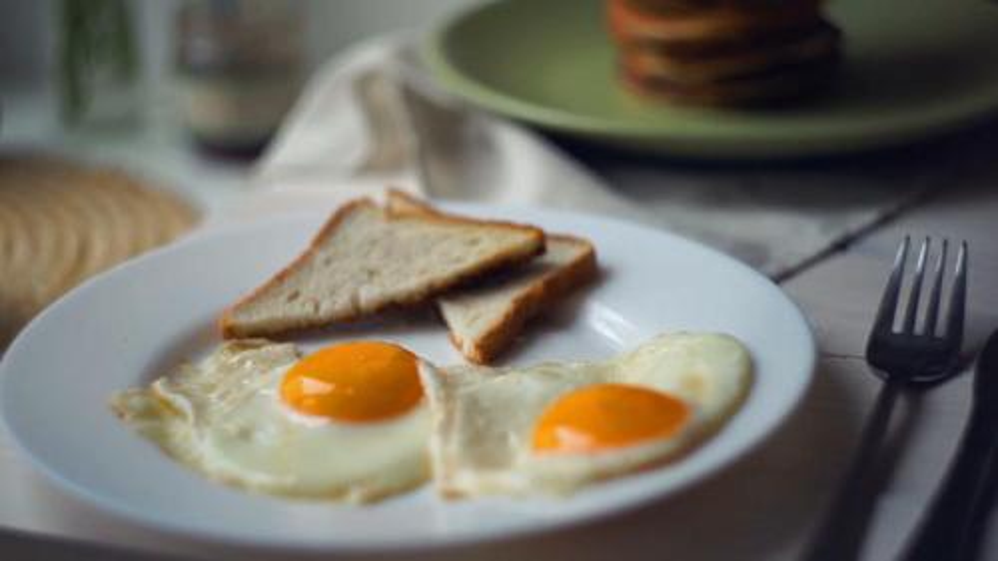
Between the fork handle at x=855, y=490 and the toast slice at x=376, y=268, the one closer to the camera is the fork handle.
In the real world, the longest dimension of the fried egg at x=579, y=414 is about 3.9 inches.
